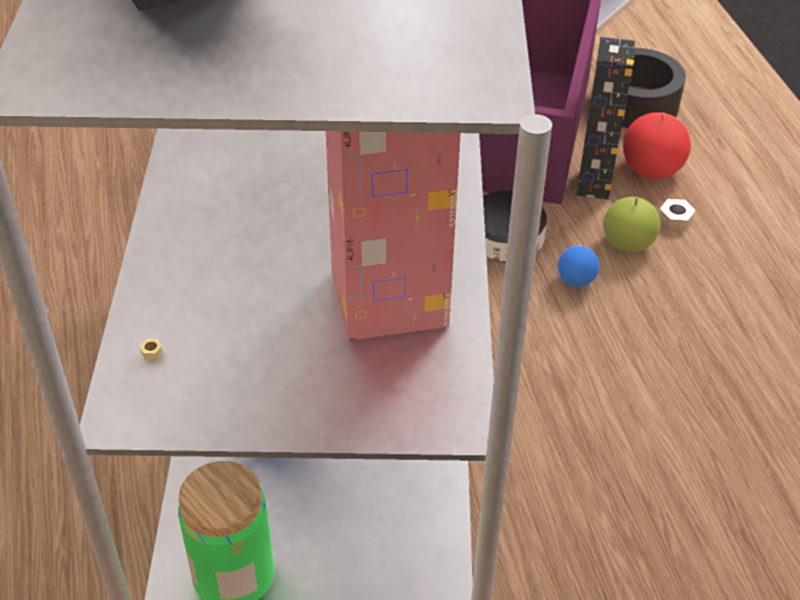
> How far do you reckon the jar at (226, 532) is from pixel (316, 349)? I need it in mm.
Approximately 171 mm.
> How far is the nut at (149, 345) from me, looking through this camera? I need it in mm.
Maybe 793 mm.
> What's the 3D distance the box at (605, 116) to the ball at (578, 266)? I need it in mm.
Best guess: 173 mm.
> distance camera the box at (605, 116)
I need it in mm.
It's about 1239 mm away.
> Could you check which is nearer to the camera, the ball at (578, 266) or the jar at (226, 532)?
The jar is nearer.
